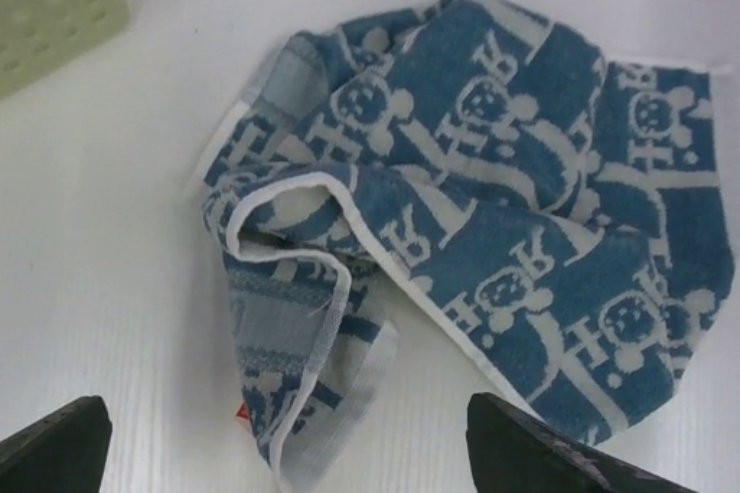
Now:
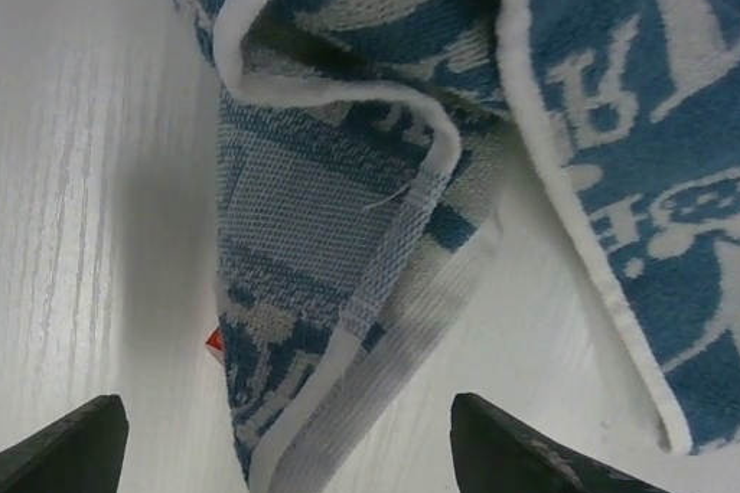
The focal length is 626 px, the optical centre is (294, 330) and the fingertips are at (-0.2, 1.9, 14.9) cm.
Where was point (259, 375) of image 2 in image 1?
[267, 412]
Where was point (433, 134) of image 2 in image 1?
[337, 273]
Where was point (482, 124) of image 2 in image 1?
[368, 272]
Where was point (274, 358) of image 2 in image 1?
[275, 400]
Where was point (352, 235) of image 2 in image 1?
[306, 329]
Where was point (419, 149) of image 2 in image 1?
[331, 282]
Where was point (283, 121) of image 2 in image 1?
[262, 284]
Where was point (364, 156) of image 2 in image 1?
[306, 292]
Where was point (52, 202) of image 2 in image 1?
[136, 354]
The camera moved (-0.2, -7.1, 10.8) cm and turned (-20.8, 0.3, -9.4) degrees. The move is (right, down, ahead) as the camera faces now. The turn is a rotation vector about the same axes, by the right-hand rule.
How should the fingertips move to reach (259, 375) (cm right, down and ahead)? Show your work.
Same point in image 1: (267, 412)
Lens distortion: small
Corrected for the turn = (267, 412) rotated by (20.8, -0.3, 9.4) degrees = (269, 177)
Disparity in y = 177 - 375 = -198 px
Pixels from centre = 177 - 330 = -153 px
Depth = (focal length × move down - pixels from centre × move ahead) / disparity = (626 × (-7.1) - (-153) × 10.8) / (-198) = (-4444.6 - (-1652.4)) / (-198) = -2792.2 / (-198) = 14.1 cm
Right of the camera = (x - centre x) × depth / focal length = (259 - 294) × 14.1 / 626 = -0.8 cm
Down from the camera = (y - centre y) × depth / focal length = (375 - 330) × 14.1 / 626 = 1.0 cm
Offset = (right, down, depth) - fingertips = (-0.8, 1.0, 14.1) - (-0.2, 1.9, 14.9) = (-0.6, -0.9, -0.8) cm
Is that point where the fingertips would close? maybe
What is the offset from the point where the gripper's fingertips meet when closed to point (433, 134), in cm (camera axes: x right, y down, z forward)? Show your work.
Same point in image 1: (337, 273)
Lens distortion: small
Corrected for the turn = (337, 273) rotated by (20.8, -0.3, 9.4) degrees = (368, 35)
Disparity in y = 35 - 134 = -99 px
Pixels from centre = 35 - 330 = -295 px
Depth = (focal length × move down - pixels from centre × move ahead) / disparity = (626 × (-7.1) - (-295) × 10.8) / (-99) = (-4444.6 - (-3186)) / (-99) = -1258.6 / (-99) = 12.7 cm
Right of the camera = (x - centre x) × depth / focal length = (433 - 294) × 12.7 / 626 = 2.8 cm
Down from the camera = (y - centre y) × depth / focal length = (134 - 330) × 12.7 / 626 = -4.0 cm
Offset = (right, down, depth) - fingertips = (2.8, -4.0, 12.7) - (-0.2, 1.9, 14.9) = (3.0, -5.9, -2.2) cm
Is that point where the fingertips would close? no
